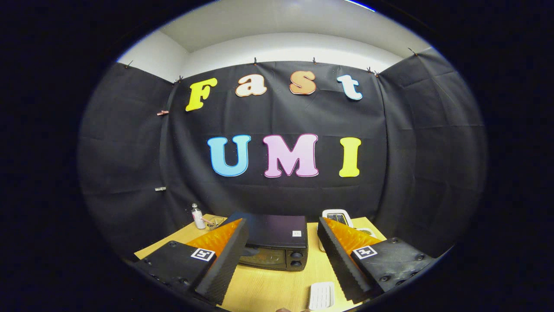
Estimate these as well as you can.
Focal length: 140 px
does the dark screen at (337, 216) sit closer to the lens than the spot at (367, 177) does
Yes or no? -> yes
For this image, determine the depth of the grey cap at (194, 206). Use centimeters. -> About 67.3 cm.
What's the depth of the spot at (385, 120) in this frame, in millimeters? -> The depth is 900 mm.
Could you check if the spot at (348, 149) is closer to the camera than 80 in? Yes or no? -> yes
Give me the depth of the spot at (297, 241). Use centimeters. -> I'd estimate 36.0 cm.
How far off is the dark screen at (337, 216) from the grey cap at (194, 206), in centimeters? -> 76.0 cm
